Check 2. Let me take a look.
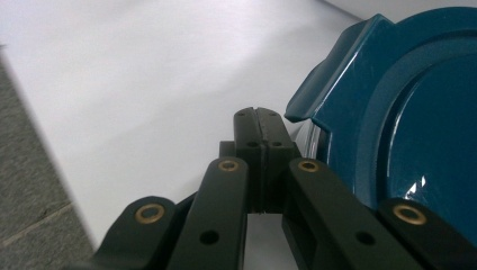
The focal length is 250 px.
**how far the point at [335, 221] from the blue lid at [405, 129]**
about 2.4 inches

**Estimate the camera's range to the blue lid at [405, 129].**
about 3.7 inches

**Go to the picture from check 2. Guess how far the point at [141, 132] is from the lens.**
about 5.2 inches

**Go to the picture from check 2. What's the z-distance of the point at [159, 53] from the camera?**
about 5.7 inches

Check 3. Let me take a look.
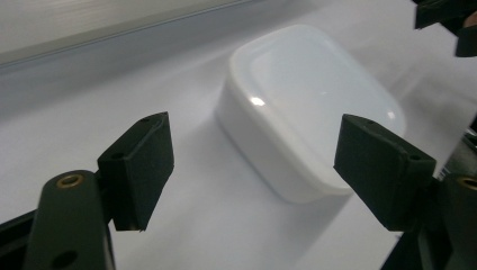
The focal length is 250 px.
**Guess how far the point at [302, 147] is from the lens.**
about 5.9 inches

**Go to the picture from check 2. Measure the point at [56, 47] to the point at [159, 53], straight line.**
about 2.2 inches

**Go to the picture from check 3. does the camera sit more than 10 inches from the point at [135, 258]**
no

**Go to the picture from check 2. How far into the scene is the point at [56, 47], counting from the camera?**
about 5.3 inches

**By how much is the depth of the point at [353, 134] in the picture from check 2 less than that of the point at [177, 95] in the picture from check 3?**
4.9 inches

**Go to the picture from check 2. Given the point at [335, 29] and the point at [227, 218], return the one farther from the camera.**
the point at [335, 29]

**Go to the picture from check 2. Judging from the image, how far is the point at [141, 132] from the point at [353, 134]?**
about 4.1 inches

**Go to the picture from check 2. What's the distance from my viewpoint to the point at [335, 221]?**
about 2.2 inches

